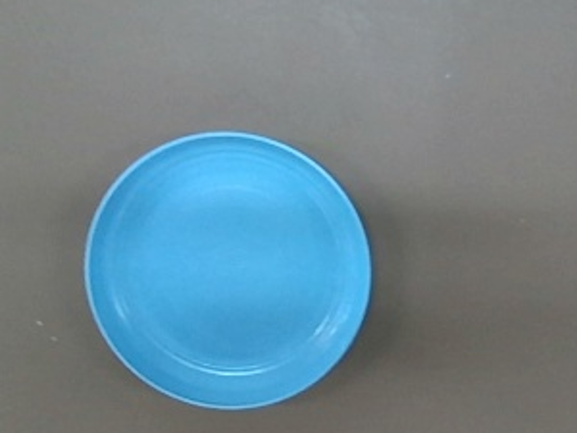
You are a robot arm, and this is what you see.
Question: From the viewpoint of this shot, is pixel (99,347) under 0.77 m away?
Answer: yes

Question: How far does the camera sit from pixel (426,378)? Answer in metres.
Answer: 0.549

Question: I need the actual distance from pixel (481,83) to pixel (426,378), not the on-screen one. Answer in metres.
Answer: 0.217

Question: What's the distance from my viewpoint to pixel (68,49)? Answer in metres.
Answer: 0.520

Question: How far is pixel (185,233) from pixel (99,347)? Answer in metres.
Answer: 0.110

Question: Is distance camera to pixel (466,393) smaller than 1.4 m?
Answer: yes

